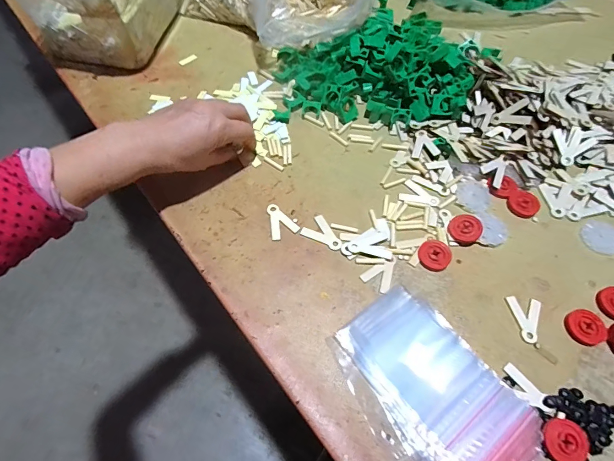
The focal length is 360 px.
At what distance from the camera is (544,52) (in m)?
0.565

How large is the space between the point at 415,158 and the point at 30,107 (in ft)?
5.327

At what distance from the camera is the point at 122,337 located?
101.0 centimetres

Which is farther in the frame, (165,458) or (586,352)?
(165,458)

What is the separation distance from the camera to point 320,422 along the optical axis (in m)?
0.306

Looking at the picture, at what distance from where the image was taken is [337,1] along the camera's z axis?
23.07 inches

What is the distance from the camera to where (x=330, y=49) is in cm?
49.7

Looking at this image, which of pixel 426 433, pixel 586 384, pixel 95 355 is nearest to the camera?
pixel 426 433

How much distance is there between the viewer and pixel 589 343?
35.4 cm

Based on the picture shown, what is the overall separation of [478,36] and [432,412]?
55.9 centimetres

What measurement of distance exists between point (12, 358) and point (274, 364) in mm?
991

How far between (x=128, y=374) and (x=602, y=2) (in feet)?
4.226

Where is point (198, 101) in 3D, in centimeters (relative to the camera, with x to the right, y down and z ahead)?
(-11.1, -13.1, 36.7)

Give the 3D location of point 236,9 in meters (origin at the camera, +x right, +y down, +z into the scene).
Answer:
(-0.108, -0.333, 0.545)

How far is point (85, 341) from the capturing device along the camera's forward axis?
99.1cm

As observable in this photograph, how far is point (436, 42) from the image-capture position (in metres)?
0.480

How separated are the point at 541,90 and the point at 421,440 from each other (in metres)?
0.424

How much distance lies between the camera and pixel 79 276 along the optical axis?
1.051 meters

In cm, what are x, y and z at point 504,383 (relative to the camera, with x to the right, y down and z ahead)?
(16.9, 13.2, 32.4)

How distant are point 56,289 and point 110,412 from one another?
0.383 m

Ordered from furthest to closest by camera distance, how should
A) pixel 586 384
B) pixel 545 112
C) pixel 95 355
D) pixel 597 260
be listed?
1. pixel 95 355
2. pixel 545 112
3. pixel 597 260
4. pixel 586 384

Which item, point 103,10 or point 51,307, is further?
point 51,307
